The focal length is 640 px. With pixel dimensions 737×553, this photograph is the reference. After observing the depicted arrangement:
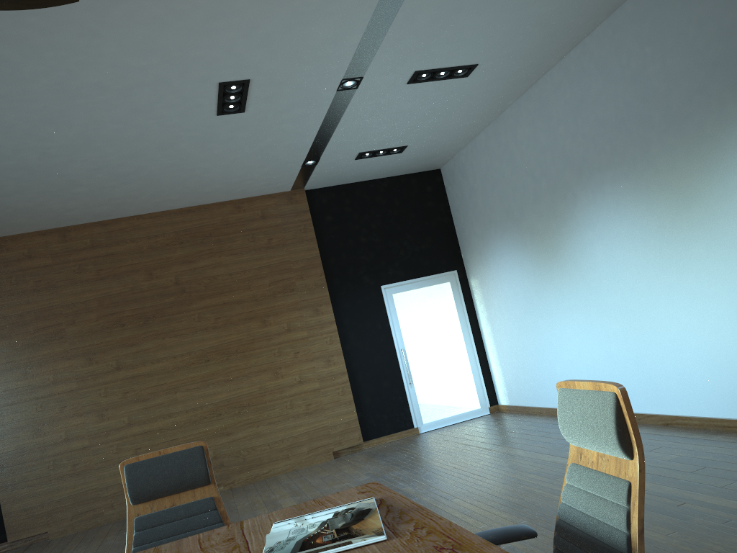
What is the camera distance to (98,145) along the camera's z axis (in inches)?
229

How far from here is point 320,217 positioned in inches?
355

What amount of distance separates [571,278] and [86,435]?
6060 millimetres

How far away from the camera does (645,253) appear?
5.82m

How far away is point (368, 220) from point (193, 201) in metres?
2.44

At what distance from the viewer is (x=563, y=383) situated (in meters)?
2.01

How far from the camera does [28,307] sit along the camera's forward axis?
7.83m

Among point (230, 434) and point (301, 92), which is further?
point (230, 434)

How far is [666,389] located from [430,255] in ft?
13.8

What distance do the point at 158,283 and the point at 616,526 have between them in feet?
24.4

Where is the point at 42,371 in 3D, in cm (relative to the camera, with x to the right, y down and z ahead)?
(-397, 80, 778)

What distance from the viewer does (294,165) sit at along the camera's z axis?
779 centimetres

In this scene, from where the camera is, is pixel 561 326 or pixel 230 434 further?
pixel 230 434

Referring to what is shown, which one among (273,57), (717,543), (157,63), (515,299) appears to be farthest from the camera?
(515,299)

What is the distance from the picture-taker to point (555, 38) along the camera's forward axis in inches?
230

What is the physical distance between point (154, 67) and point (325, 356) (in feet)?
15.8

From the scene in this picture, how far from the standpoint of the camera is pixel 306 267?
346 inches

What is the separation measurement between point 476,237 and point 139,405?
5.01m

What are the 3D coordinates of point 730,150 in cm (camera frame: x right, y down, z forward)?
(270, -115, 475)

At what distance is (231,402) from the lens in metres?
8.30

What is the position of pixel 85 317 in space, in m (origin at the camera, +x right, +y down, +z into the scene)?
(-3.55, 0.15, 7.98)

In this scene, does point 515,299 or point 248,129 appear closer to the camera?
point 248,129

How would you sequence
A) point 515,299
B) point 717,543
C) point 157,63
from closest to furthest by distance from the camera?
point 717,543 < point 157,63 < point 515,299
